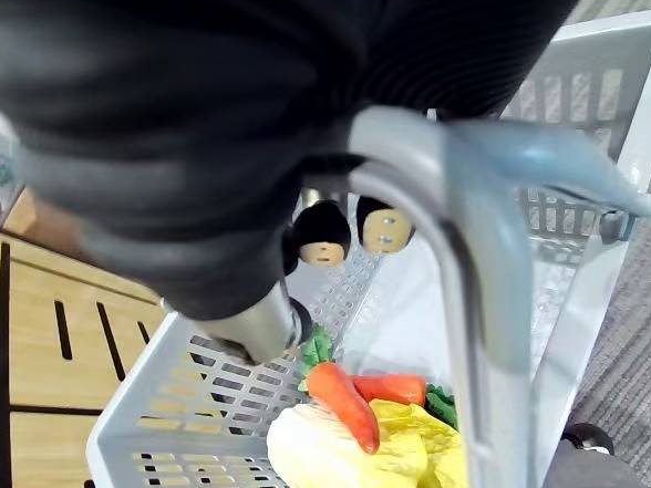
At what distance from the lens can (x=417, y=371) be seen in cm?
35.6

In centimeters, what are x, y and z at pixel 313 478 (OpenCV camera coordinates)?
(-0.9, 19.1, 26.1)

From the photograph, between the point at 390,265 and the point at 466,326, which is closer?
the point at 466,326

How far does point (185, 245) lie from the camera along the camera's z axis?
6.0 centimetres

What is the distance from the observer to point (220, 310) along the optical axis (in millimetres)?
76

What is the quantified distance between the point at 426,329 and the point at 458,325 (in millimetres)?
329

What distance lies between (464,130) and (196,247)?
5.5 centimetres

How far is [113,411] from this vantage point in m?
0.252

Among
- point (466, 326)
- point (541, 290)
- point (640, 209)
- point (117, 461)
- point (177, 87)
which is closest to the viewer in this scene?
point (177, 87)

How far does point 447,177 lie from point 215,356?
0.297m

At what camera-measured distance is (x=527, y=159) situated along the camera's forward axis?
0.067 m

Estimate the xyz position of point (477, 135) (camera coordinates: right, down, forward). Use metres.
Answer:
(0.029, -0.020, 0.065)

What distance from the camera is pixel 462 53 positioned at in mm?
61

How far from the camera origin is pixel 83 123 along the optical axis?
0.043m

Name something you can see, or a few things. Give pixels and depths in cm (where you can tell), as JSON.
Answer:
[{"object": "pale yellow leafy vegetable", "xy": [350, 461], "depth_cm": 25.3}, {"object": "carrot", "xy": [344, 405]}]

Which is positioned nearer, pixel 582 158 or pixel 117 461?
pixel 582 158

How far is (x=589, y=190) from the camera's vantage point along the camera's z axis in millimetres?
91

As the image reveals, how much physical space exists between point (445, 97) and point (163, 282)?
0.067m
